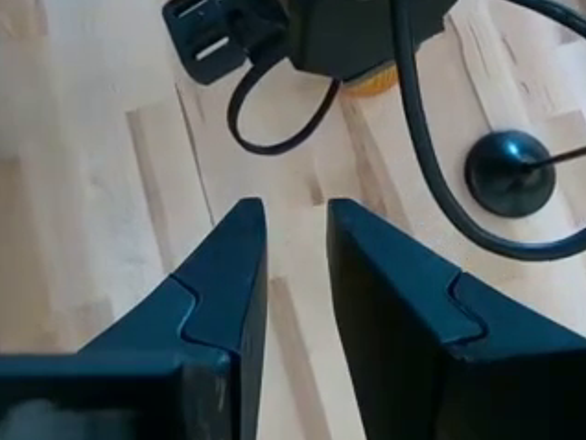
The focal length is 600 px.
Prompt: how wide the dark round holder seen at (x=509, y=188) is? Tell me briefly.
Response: 6.5 cm

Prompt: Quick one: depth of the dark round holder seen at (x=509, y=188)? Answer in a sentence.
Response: The dark round holder seen at (x=509, y=188) sits about 45.0 cm away.

